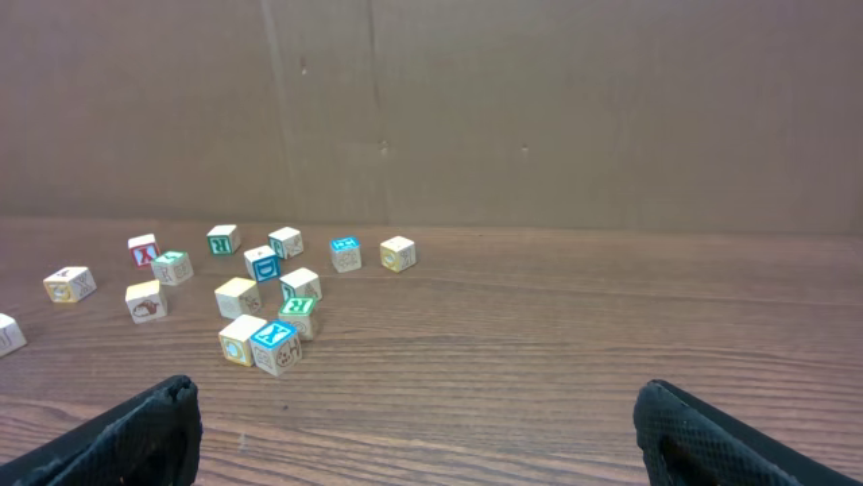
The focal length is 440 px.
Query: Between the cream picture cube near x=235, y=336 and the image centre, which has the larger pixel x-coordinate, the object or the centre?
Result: the centre
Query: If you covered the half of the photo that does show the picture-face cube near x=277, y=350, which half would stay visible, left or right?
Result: right
